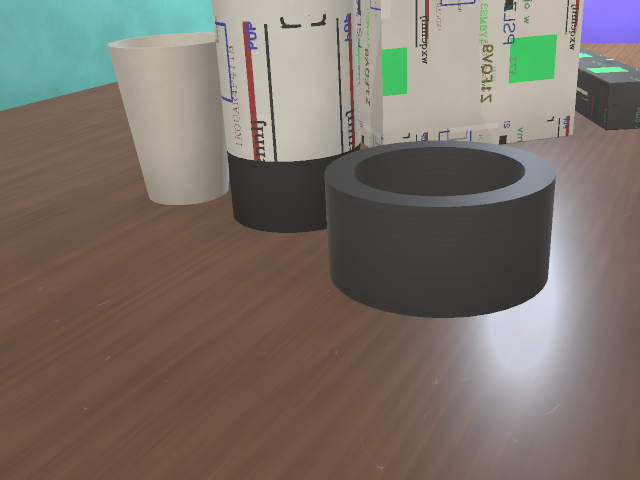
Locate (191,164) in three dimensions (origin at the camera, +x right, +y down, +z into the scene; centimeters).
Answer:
(-7.7, -4.5, 43.2)

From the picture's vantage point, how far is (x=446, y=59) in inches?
19.72

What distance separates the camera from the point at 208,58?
1.349 ft

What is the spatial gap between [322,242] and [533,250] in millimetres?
117

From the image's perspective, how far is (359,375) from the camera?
25.8 cm

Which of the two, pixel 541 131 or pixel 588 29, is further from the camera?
pixel 588 29

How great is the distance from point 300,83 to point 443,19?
0.574 ft

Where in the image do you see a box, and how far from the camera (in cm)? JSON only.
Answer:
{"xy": [608, 92], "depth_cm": 54.9}

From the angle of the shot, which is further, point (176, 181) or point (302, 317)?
point (176, 181)

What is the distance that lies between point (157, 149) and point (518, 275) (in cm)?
23.2

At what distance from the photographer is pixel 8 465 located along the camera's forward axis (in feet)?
0.726

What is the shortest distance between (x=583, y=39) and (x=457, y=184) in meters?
0.759

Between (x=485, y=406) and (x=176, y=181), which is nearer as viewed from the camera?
(x=485, y=406)

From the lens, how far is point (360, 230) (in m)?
0.296

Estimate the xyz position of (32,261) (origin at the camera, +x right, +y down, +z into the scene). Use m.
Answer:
(-0.148, 0.011, 0.372)

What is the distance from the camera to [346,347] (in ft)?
0.906

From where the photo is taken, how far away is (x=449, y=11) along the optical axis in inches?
19.26

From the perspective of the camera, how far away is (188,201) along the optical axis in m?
0.443
